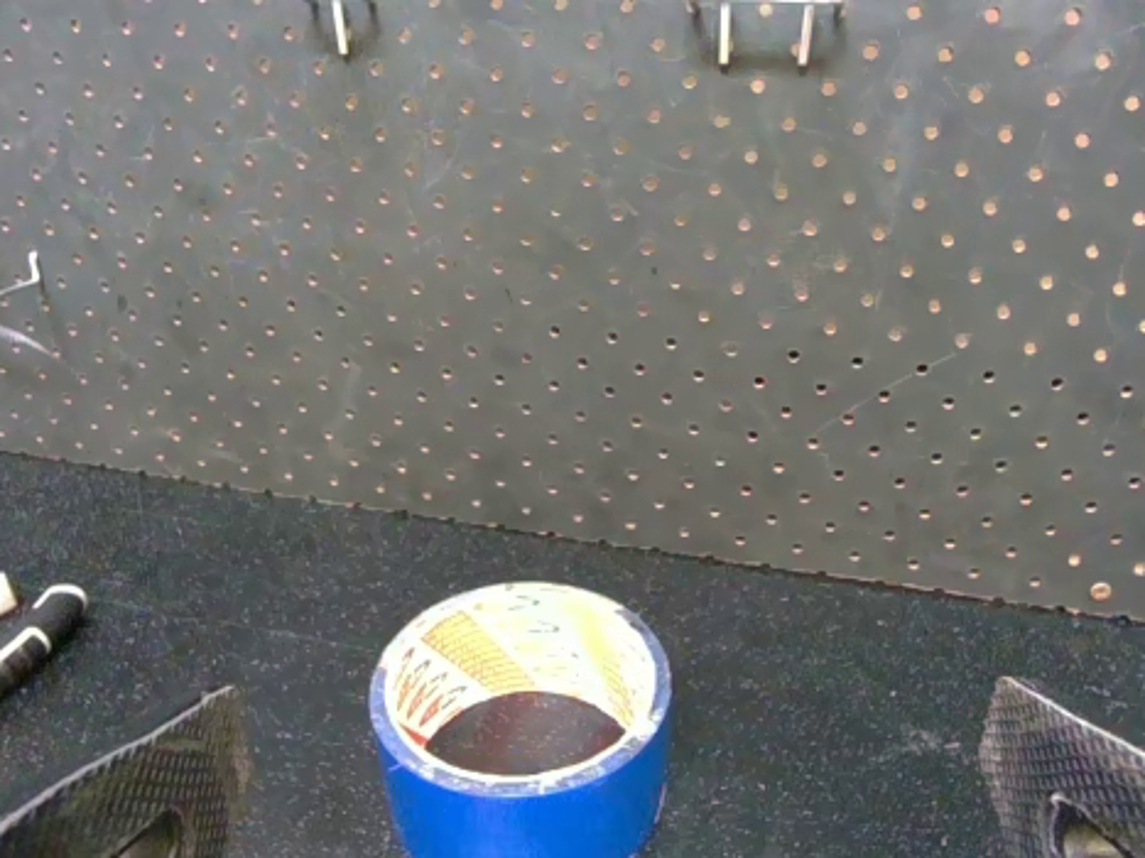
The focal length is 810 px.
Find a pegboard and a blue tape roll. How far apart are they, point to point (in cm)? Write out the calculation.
Pegboard: pixel (918, 315), depth ≈ 31.4 cm
Blue tape roll: pixel (557, 824), depth ≈ 22.1 cm
Difference in the image plane ≈ 20.6 cm
Depth difference = 31.4 - 22.1 = 9.3 cm
Distance = sqrt(difference in the image plane^2 + depth difference^2) = sqrt(20.6^2 + 9.3^2) = 22.6 cm
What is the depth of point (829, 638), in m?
0.334
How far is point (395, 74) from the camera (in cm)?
32.3
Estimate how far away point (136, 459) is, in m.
0.434
